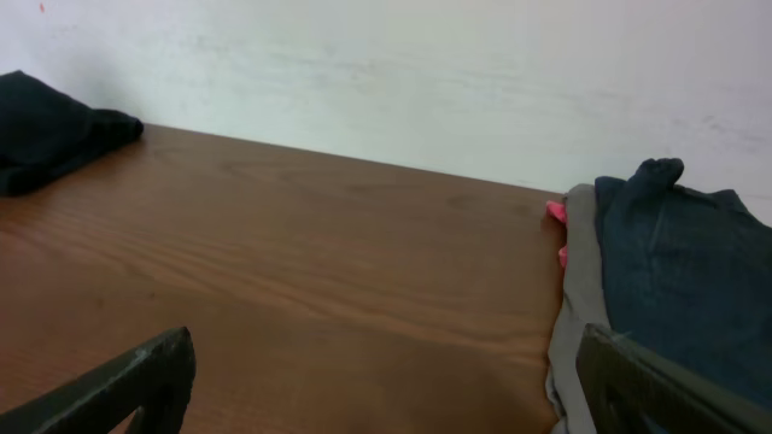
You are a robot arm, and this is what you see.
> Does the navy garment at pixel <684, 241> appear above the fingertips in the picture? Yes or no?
yes
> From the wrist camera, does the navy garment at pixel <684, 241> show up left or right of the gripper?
right
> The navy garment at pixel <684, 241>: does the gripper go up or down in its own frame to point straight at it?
down
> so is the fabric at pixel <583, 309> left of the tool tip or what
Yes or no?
no
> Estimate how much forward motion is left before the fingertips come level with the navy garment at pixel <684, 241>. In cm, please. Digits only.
27.2
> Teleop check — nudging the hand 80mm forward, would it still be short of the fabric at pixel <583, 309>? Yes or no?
yes
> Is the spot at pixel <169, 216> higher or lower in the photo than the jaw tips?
higher
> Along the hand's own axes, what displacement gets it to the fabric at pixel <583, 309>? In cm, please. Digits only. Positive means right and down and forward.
16.8, 13.7, 19.5
